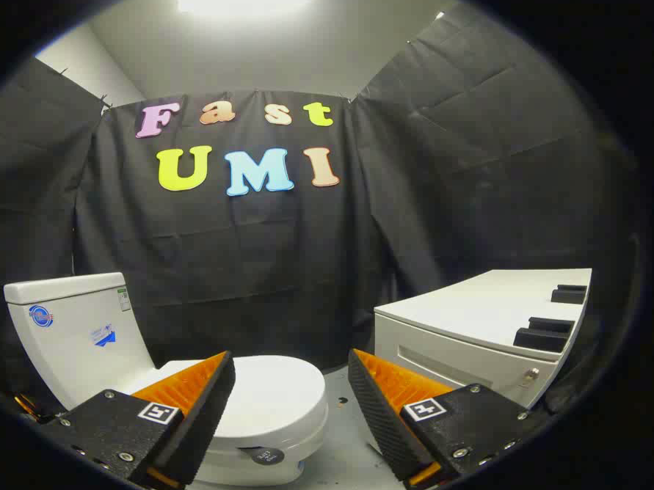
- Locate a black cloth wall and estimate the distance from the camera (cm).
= <244, 273>, 112.1 cm
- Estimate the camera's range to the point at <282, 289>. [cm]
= 118.2
